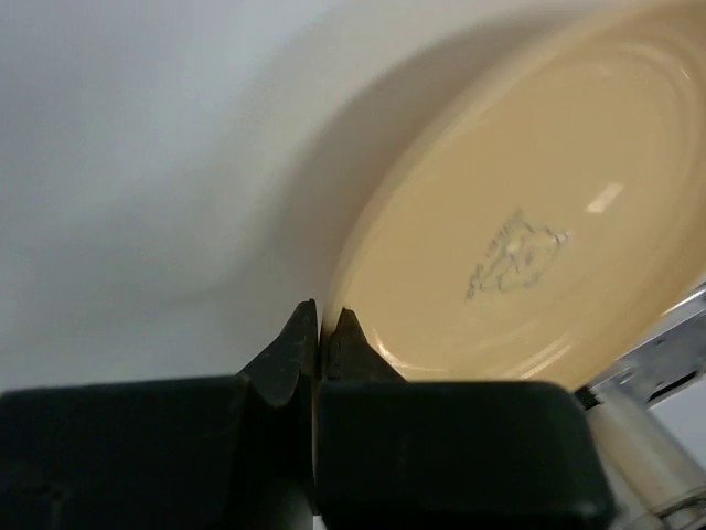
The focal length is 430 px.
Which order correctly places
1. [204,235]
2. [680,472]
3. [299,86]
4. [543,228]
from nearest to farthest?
1. [299,86]
2. [204,235]
3. [543,228]
4. [680,472]

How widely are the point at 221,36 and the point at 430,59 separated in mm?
58

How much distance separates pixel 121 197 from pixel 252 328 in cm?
6.9

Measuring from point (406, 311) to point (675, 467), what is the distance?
180 mm

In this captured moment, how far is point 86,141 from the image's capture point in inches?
4.44

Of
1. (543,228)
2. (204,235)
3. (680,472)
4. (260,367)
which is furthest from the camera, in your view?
(680,472)

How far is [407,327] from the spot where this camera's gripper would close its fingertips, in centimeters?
4.4

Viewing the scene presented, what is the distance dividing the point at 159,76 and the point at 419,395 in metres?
0.11

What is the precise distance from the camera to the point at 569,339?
223mm

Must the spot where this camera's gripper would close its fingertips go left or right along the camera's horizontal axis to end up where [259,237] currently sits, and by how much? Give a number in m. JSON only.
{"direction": "left", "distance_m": 0.026}

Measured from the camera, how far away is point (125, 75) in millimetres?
106

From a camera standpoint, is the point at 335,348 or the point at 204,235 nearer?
the point at 335,348

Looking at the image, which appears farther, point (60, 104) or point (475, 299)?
point (475, 299)

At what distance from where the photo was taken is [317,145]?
13.1 cm

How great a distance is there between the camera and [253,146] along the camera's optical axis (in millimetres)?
126

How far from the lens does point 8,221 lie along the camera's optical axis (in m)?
0.12

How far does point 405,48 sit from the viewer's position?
0.12 m

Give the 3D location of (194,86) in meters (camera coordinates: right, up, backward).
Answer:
(-0.042, 0.047, -0.112)

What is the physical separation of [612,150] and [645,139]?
0.61 inches

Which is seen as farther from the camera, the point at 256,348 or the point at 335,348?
the point at 256,348

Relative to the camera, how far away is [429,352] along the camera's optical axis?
19.8 cm

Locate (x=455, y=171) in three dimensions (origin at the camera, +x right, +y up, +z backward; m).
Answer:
(0.033, 0.032, -0.148)

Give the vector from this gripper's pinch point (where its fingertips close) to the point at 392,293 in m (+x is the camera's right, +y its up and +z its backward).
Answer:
(0.020, 0.008, -0.019)

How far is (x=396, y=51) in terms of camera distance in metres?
0.12

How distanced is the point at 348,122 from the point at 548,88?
0.07 metres

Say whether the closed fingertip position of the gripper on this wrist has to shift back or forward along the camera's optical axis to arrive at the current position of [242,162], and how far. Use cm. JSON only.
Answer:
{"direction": "back", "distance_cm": 2.1}

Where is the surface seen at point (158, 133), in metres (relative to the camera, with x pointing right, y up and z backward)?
(-0.054, 0.036, -0.116)
